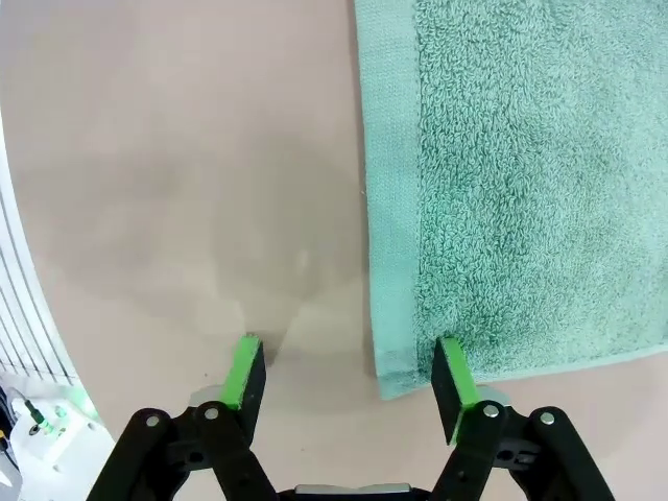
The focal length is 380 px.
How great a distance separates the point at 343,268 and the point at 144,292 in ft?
0.27

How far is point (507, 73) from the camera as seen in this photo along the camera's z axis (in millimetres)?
106

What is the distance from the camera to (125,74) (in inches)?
4.25

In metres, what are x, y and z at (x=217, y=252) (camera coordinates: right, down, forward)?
(-0.044, -0.002, 0.135)

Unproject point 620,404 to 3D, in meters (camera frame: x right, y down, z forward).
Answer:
(0.170, 0.087, 0.169)

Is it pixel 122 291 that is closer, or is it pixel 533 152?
pixel 533 152

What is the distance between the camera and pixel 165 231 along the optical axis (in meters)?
0.13

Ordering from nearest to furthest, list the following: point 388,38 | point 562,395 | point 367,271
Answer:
point 388,38 < point 367,271 < point 562,395

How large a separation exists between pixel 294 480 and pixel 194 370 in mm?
94

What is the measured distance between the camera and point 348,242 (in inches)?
5.23

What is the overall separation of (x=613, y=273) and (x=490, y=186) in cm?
7.6

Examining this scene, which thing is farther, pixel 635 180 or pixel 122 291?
pixel 122 291

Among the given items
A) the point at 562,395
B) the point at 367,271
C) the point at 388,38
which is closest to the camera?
the point at 388,38

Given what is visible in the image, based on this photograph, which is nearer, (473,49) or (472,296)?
(473,49)

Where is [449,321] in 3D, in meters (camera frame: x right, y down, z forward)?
(0.044, 0.025, 0.144)

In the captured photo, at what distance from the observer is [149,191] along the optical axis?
0.13 meters

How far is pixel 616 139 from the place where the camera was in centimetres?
11.1

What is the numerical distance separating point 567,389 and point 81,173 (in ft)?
0.80

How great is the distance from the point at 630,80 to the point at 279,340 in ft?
0.58

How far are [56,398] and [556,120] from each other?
0.54 metres

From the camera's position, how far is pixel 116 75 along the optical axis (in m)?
0.11

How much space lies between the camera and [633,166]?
0.375ft

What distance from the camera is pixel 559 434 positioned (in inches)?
3.21
